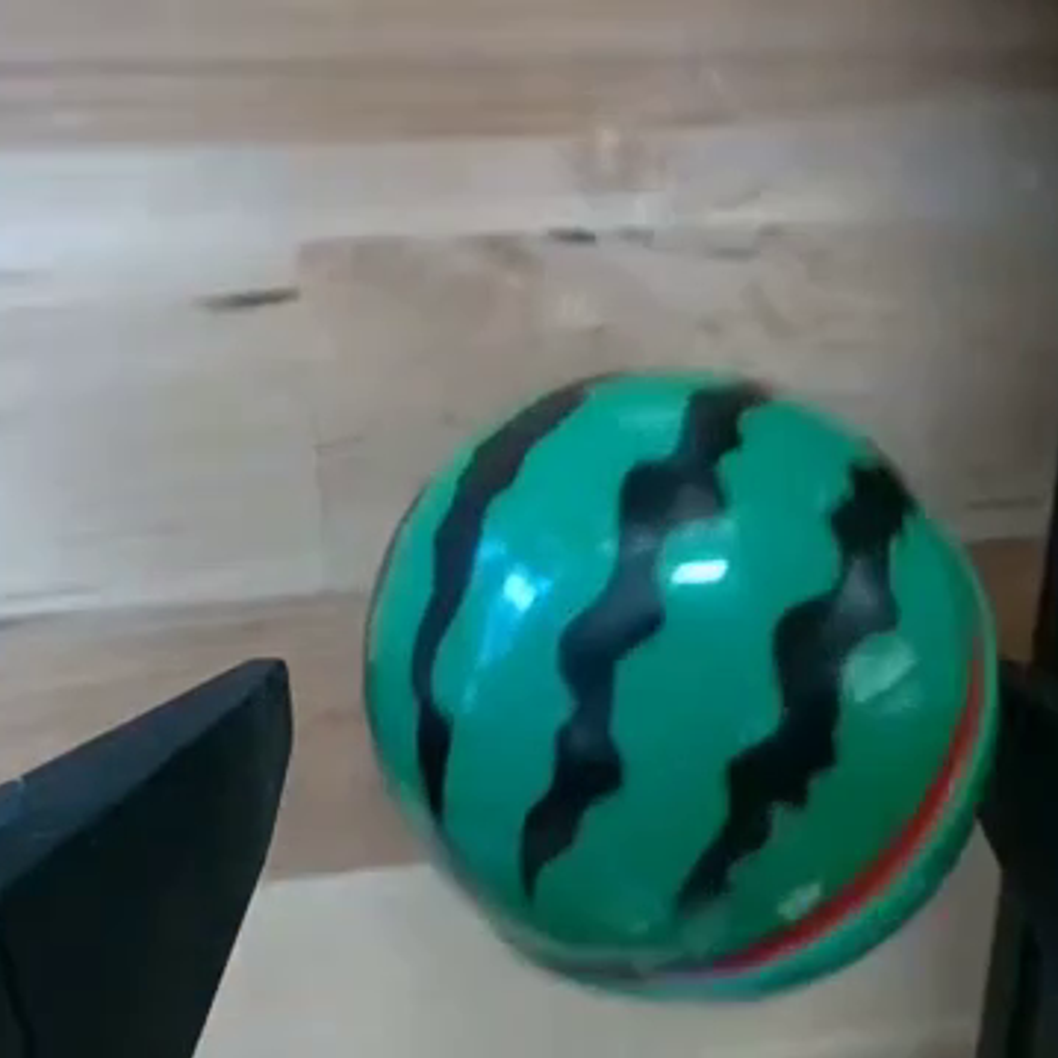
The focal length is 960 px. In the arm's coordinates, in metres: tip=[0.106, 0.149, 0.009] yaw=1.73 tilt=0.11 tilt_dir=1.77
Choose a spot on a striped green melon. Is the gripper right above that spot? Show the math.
Striped green melon: pixel (685, 679)
Where the gripper would land: (638, 697)
Error right in the picture ≈ -0.004 m
Error up in the picture ≈ 0.020 m
Picture right, in the arm's axes = (cos(yaw), sin(yaw)) = (cos(1.73), sin(1.73)) = (-0.159, 0.987)
Picture up, in the arm's axes = (-sin(yaw), cos(yaw)) = (-0.987, -0.159)
Move = error right × picture right + error up × picture up = -0.004 × (-0.159, 0.987) + 0.020 × (-0.987, -0.159) = (-0.019, -0.007) m
New position = tip + move = (0.106, 0.149) + (-0.019, -0.007) = (0.087, 0.142) m
Length of the move = √((-0.019)² + (-0.007)²) = 0.02025 m
Lined up (within 0.02 m)? 0.02025 ≥ 0.02, so no
